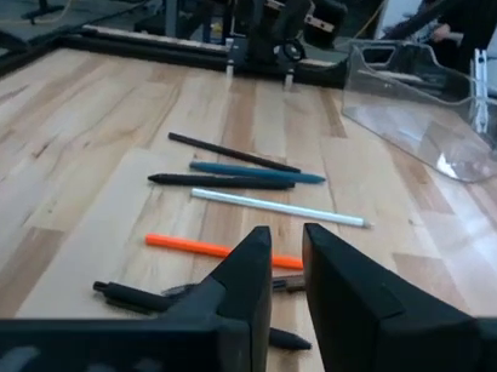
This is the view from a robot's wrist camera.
- Trading the positions of the black pen at x=125, y=297 and the orange pencil at x=289, y=262, which of them, the black pen at x=125, y=297 or the orange pencil at x=289, y=262, moves to the right?
- the black pen
- If the picture were reflected across its vertical centre line, is the orange pencil at x=289, y=262 then to the left or right of the black pen at x=125, y=297?
- left
